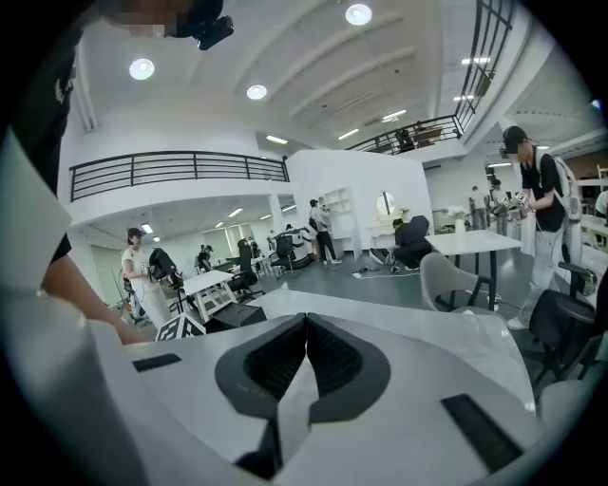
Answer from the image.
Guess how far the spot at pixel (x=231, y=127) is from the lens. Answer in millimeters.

The depth is 3477 mm.

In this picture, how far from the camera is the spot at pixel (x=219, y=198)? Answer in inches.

The camera is 142.4 in from the spot at pixel (x=219, y=198).

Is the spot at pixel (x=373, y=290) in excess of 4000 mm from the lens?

Nope.

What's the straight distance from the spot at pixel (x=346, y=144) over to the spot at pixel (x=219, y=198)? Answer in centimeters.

Straight line: 718.0 cm.

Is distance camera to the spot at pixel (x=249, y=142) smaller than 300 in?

Yep.

